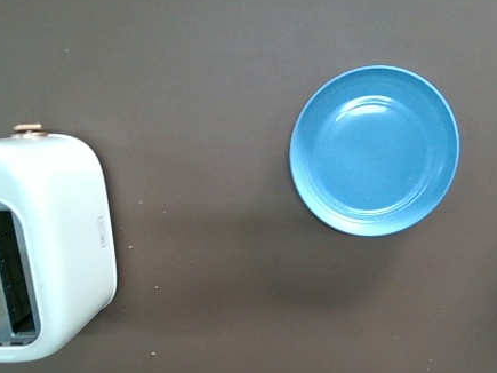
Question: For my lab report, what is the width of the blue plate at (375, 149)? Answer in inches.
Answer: 7.8 inches

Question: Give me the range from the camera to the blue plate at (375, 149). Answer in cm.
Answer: 53.9 centimeters

